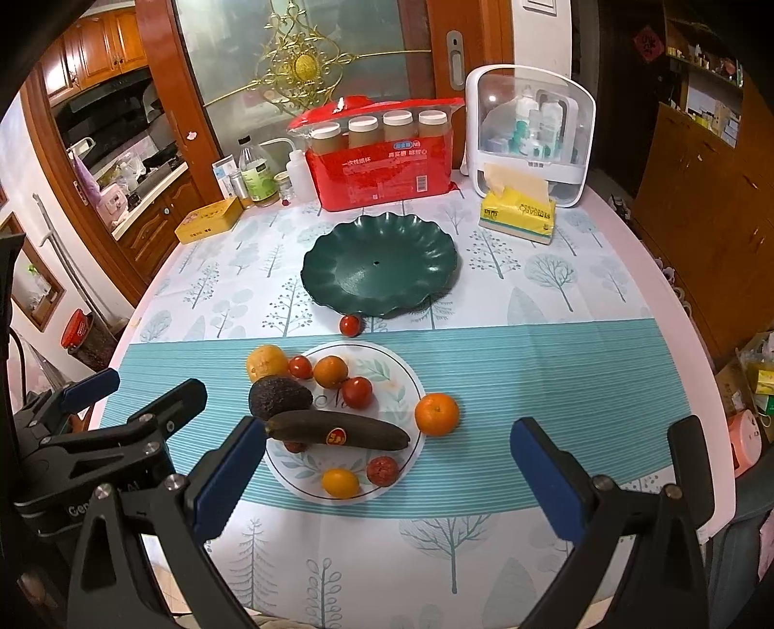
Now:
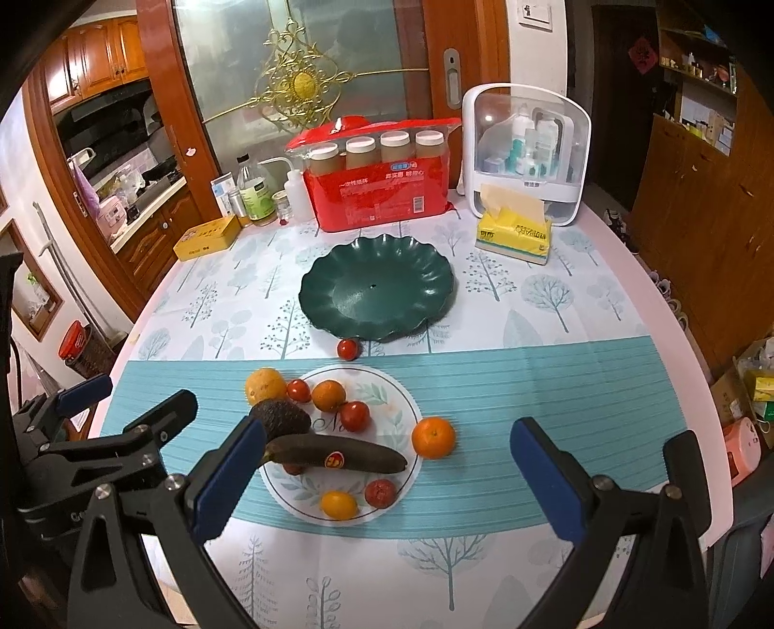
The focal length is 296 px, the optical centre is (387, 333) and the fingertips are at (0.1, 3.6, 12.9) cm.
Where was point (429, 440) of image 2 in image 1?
[432, 417]
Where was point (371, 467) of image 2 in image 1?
[373, 443]
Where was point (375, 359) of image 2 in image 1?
[377, 335]
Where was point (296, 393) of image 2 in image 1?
[298, 369]
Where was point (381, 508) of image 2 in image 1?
[383, 486]
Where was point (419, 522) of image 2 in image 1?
[421, 501]
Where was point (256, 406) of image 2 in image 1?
[257, 382]
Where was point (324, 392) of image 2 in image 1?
[326, 368]
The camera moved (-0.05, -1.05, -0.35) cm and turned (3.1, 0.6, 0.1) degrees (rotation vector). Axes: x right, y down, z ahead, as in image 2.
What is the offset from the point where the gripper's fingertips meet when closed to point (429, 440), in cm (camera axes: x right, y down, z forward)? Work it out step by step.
In image 1: (432, 417)
Lens distortion: small
Without the rotation = (432, 417) rotated by (-3.1, -0.6, -0.1) degrees = (430, 434)
Shift in y = 434 - 440 = -6 px, too small to triangulate
Estimated depth ~ 28.0 cm
Right of the camera ~ 4.1 cm
Down from the camera ~ 10.8 cm
Offset = (right, down, depth) - fingertips = (4.1, 10.8, 28.0) - (0.1, 3.6, 12.9) = (4.0, 7.2, 15.1) cm
Is that point where the fingertips would close? no
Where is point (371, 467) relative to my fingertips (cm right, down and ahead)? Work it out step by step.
In image 1: (373, 443)
Lens distortion: small
Without the rotation = (373, 443) rotated by (-3.1, -0.6, -0.1) degrees = (370, 462)
Shift in y = 462 - 467 = -5 px, too small to triangulate
Estimated depth ~ 27.9 cm
Right of the camera ~ -1.6 cm
Down from the camera ~ 13.6 cm
Offset = (right, down, depth) - fingertips = (-1.6, 13.6, 27.9) - (0.1, 3.6, 12.9) = (-1.7, 10.0, 15.0) cm
Is that point where the fingertips would close? no
